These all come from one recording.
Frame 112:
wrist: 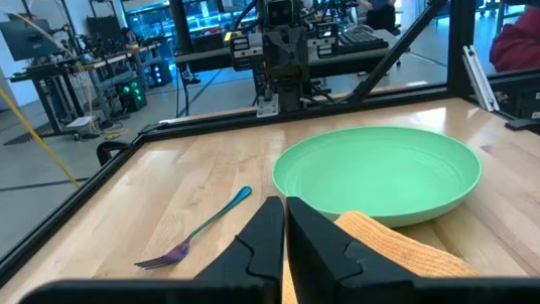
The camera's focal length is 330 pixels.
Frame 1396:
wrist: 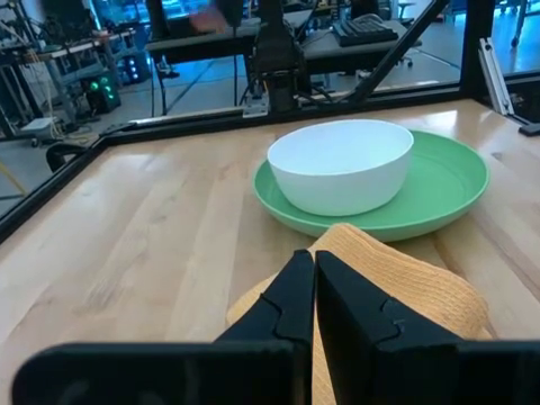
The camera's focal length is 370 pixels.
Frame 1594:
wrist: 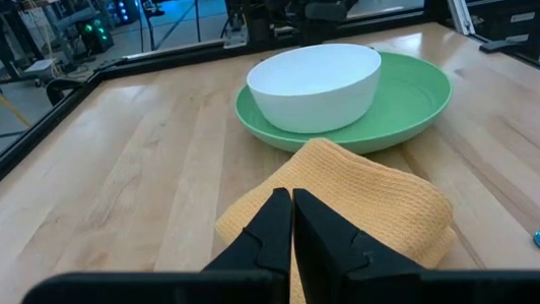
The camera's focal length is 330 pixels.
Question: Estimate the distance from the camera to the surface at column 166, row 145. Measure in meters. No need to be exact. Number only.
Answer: 0.4

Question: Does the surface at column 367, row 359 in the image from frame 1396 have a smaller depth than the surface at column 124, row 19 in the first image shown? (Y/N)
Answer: Y.

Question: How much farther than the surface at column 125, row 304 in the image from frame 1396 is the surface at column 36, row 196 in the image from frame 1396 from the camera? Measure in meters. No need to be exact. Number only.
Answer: 0.2

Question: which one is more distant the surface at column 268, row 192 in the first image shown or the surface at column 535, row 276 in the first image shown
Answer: surface at column 268, row 192 in the first image shown

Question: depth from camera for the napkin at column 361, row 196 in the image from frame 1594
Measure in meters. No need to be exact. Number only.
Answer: 0.2

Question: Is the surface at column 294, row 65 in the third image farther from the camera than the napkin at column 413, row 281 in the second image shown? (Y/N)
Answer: Y.

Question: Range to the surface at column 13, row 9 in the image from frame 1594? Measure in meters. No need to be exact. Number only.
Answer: 3.4

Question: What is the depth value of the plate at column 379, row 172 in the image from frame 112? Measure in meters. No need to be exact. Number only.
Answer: 0.5

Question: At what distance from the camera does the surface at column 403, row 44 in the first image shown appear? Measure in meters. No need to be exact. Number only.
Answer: 0.7

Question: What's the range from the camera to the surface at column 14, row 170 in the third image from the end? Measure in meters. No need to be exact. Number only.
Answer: 3.3

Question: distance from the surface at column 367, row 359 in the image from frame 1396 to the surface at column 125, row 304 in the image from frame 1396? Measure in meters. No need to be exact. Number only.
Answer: 0.3

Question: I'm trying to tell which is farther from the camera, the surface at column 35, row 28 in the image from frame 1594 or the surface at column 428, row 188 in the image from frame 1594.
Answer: surface at column 35, row 28 in the image from frame 1594

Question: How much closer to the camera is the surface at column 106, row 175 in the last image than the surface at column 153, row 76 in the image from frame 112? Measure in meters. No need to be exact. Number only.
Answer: 4.7

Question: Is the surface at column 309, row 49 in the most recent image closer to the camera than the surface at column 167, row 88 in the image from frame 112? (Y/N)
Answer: Y.

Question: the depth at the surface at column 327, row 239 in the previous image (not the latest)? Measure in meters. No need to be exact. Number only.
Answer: 0.3

